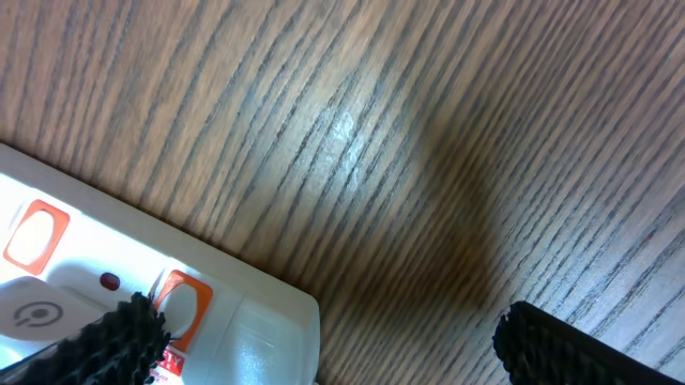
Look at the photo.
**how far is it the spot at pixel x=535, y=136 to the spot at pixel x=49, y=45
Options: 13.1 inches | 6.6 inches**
6.6 inches

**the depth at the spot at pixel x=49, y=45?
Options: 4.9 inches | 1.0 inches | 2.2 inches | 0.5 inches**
4.9 inches

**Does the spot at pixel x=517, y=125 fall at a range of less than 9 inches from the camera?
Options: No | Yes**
Yes

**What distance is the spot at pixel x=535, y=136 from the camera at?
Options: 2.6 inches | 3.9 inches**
3.9 inches

